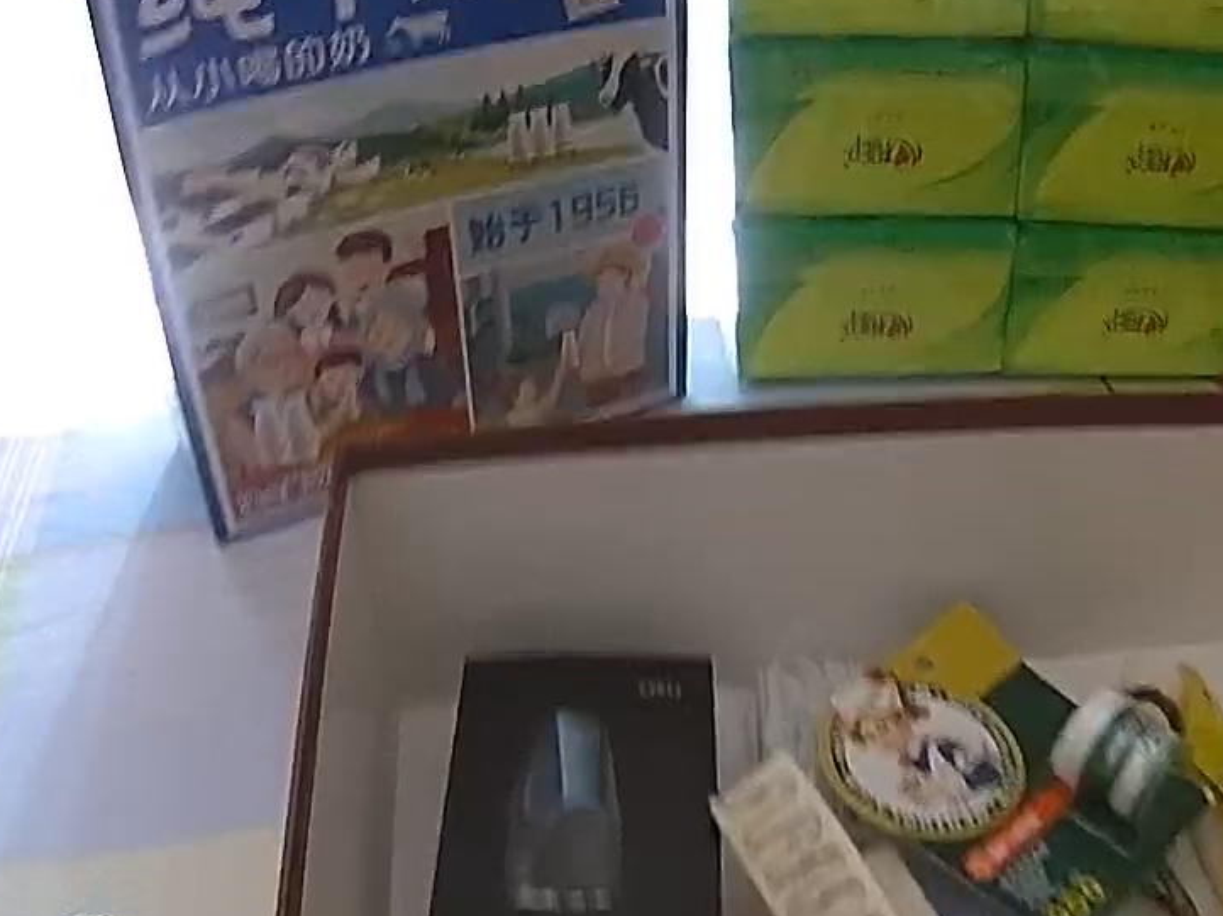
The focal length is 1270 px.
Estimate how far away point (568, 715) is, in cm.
38.7
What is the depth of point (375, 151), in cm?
44.6
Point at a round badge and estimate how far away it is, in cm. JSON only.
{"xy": [925, 761], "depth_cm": 37.7}
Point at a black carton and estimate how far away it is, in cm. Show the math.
Pixel: (576, 884)
Edges: (437, 858), (719, 872)
Apparent size = sqrt((719 - 437)**2 + (872 - 858)**2) = 282 px
Physical size ~ 7.9 cm
Depth = focal length * physical size / apparent size = 1270 * 7.9 / 282 = 35.6 cm
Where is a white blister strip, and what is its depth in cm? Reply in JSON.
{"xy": [793, 845], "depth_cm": 33.8}
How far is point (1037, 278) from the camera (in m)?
0.548
